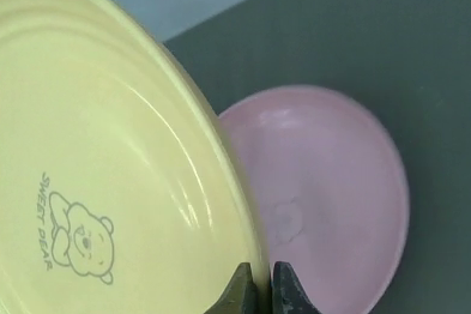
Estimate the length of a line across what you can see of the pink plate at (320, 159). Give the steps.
Physical size ≈ 17.4 cm
Opposite edges: (291, 86), (371, 309)
Apparent size = √((371 − 291)² + (309 − 86)²) = 237 px
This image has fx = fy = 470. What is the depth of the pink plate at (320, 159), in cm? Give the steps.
Distance = focal length × physical size / apparent size = 470 × 17.4 / 237 = 34.5 cm
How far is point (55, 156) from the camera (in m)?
0.178
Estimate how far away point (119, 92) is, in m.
0.156
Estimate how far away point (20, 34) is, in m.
0.163
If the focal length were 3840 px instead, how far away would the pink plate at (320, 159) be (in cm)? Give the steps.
Distance = focal length × physical size / apparent size = 3840 × 17.4 / 237 = 281.9 cm
